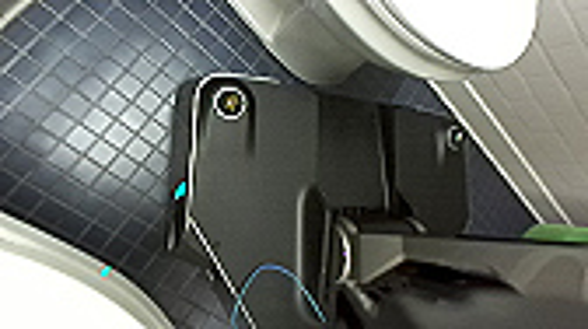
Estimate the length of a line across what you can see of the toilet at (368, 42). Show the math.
True span ≈ 59.2 cm
Opposite edges: (264, 42), (526, 42)
Span in pixels = 526 - 264 = 262 px
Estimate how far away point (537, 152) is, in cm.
109.6
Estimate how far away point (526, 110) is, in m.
0.98
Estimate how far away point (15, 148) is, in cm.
64.4
